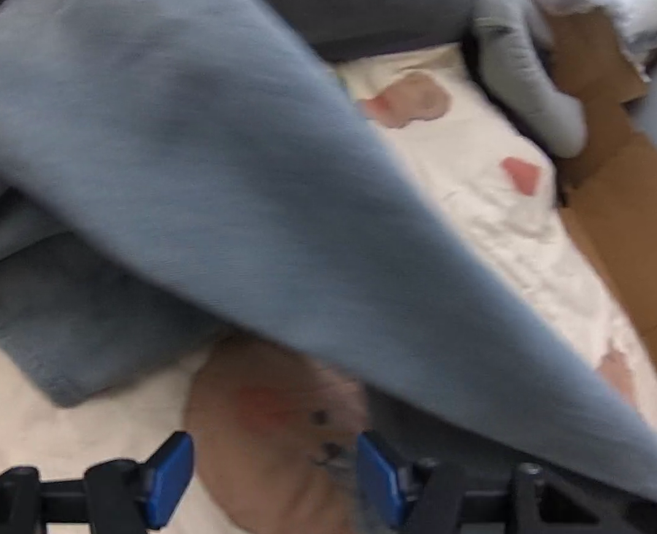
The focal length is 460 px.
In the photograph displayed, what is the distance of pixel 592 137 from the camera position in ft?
2.390

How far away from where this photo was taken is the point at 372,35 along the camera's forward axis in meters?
0.517

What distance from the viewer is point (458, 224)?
1.651 feet

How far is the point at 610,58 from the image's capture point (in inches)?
25.12

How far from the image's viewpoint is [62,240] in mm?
250

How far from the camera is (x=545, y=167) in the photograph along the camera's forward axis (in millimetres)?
603

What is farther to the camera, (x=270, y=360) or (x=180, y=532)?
(x=270, y=360)

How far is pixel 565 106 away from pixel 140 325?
646 millimetres

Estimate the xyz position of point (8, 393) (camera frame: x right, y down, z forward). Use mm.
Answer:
(-195, 72, 219)

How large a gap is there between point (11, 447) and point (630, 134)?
3.078 ft

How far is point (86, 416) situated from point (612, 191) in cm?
87.5

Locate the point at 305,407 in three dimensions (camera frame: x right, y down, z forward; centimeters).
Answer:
(-1.6, 10.0, 31.2)

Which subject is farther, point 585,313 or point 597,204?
point 597,204

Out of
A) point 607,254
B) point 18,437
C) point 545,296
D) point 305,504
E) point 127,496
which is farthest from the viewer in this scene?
point 607,254

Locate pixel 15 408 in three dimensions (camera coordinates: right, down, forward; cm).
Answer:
(-18.9, 8.1, 21.7)

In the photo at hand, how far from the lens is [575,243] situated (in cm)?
72.4

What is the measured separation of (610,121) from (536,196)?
309mm

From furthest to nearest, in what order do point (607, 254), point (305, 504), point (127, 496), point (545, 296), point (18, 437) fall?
point (607, 254)
point (545, 296)
point (305, 504)
point (18, 437)
point (127, 496)

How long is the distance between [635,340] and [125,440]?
745mm

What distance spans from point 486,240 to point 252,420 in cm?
35.5

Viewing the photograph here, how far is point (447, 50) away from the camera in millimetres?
581

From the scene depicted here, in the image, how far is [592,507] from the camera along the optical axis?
7.2cm

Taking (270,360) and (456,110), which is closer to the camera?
(270,360)
